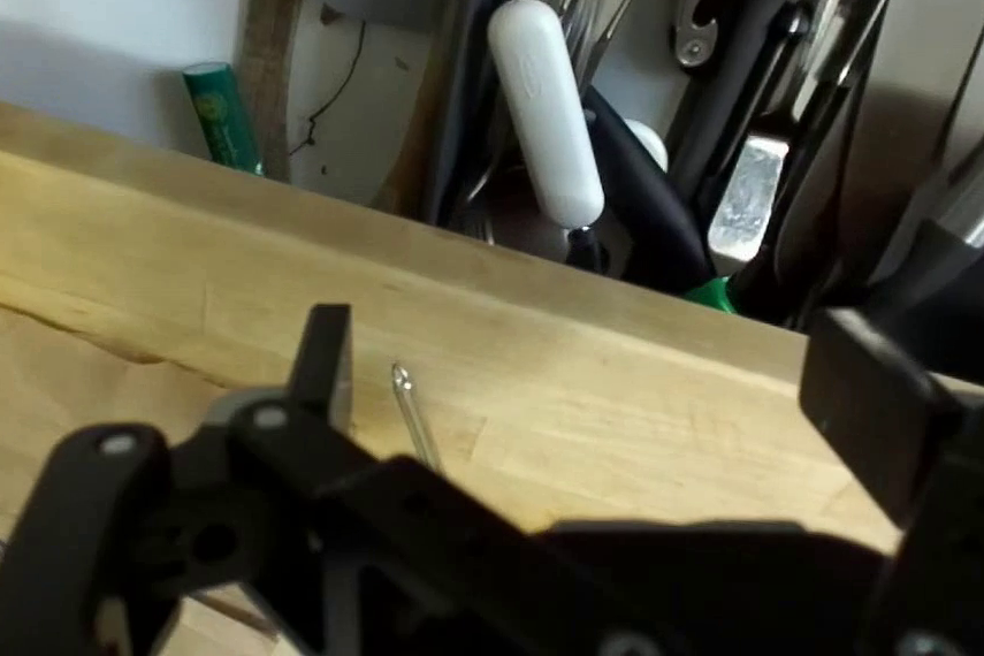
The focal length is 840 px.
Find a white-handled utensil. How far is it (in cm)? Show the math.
Location: (546, 116)
Edge pixels: (520, 146), (587, 128)
Span in pixels = sqrt((587 - 520)^2 + (146 - 128)^2) = 69 px
True span ≈ 2.9 cm
Distance from the camera = focal length * true span / span in pixels = 840 * 2.9 / 69 = 35.3 cm
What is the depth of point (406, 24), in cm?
37.3
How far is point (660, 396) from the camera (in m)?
0.239
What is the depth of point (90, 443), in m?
0.106
